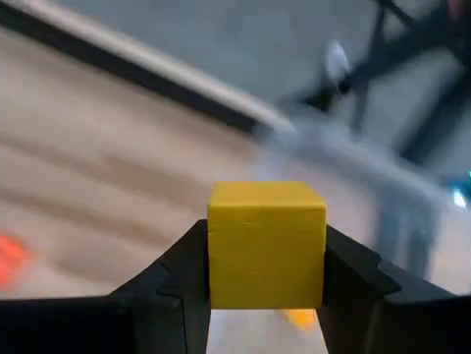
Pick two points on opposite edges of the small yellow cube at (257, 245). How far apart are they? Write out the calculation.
Real span: about 3.0 cm
Edge pixels: (208, 245), (324, 245)
Apparent span = 324 - 208 = 116 px
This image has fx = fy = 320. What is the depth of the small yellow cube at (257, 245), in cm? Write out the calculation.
Depth = focal length * real span / apparent span = 320 * 3.0 / 116 = 8.3 cm
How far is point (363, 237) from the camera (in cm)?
38.6
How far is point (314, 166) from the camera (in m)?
0.375
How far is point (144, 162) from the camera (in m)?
0.311
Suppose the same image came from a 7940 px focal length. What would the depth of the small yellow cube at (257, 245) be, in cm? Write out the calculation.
Depth = focal length * real span / apparent span = 7940 * 3.0 / 116 = 205.3 cm
